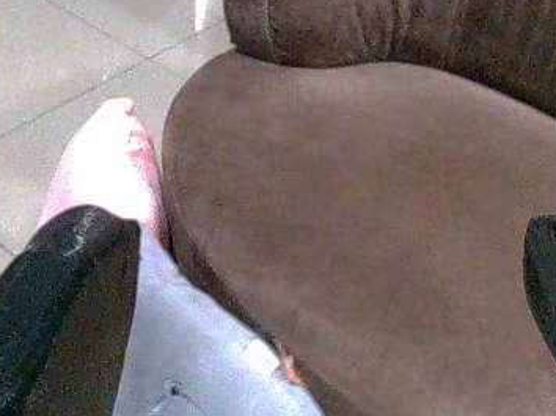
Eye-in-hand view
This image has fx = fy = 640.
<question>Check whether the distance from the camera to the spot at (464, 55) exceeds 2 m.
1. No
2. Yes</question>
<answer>1</answer>
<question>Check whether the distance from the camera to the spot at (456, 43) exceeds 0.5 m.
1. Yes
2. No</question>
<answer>1</answer>
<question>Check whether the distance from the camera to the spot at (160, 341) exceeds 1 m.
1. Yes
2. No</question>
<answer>2</answer>
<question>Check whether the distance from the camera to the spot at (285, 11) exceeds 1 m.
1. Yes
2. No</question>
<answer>2</answer>
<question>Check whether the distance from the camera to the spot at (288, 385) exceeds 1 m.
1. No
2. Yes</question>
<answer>1</answer>
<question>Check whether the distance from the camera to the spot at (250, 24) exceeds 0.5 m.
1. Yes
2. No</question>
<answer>1</answer>
